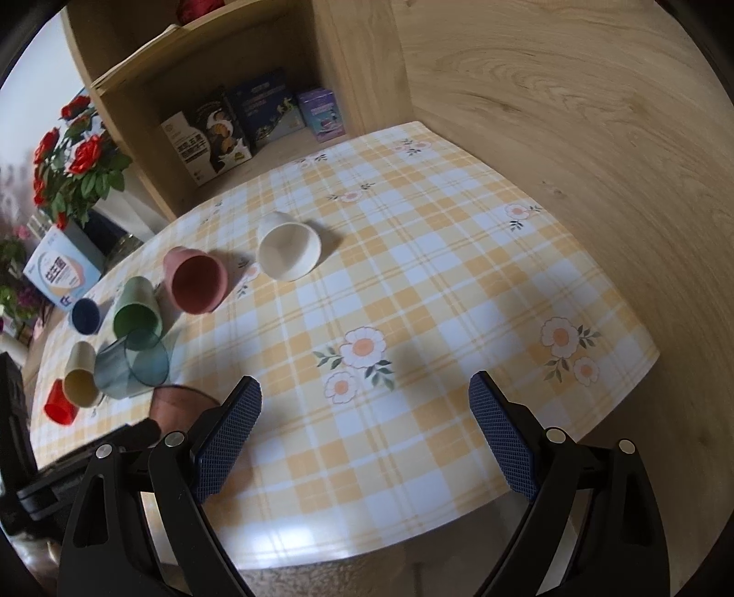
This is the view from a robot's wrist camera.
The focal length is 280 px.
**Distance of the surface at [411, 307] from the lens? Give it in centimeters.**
The surface at [411, 307] sits about 24.5 centimetres away.

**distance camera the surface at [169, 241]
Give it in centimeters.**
Roughly 44.3 centimetres.

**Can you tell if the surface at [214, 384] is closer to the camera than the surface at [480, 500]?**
no

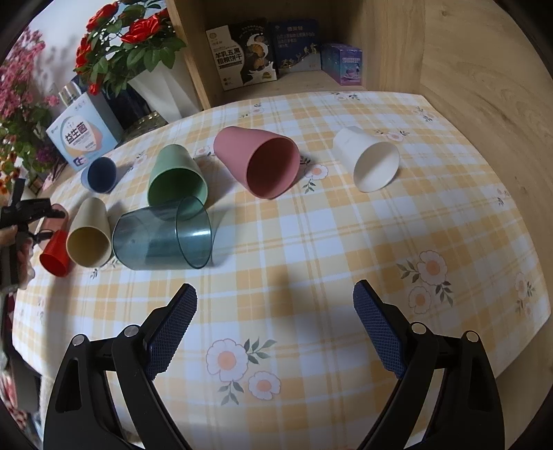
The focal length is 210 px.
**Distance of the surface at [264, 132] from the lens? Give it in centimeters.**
The surface at [264, 132] sits about 20.7 centimetres away.

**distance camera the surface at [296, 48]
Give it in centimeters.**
Roughly 50.2 centimetres.

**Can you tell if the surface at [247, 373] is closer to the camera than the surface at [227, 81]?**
yes

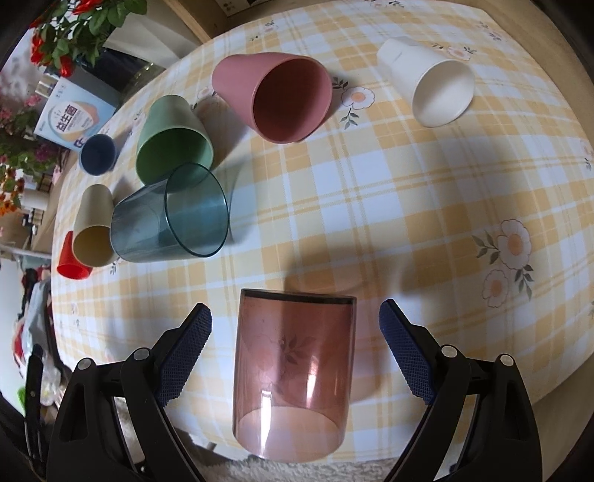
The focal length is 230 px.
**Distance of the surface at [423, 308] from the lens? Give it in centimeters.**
The surface at [423, 308] sits about 12.8 centimetres away.

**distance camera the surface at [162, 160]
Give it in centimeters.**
Roughly 18.3 centimetres.

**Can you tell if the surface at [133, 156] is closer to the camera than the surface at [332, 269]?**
no

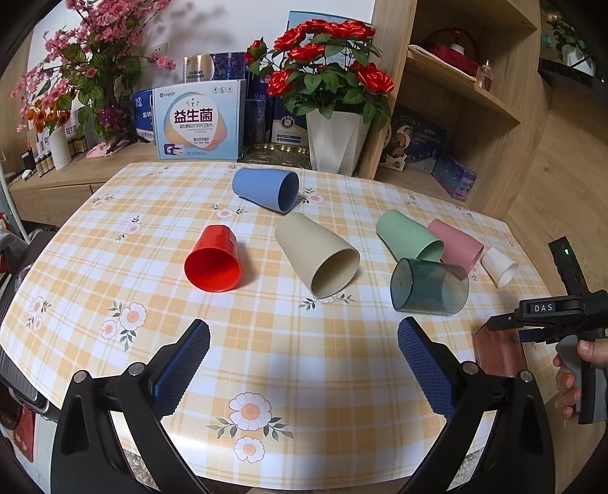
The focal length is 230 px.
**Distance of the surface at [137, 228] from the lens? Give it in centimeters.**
The surface at [137, 228] sits about 31.9 centimetres away.

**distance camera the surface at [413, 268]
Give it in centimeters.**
Roughly 25.0 centimetres.

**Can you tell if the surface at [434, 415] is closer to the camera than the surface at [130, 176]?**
yes

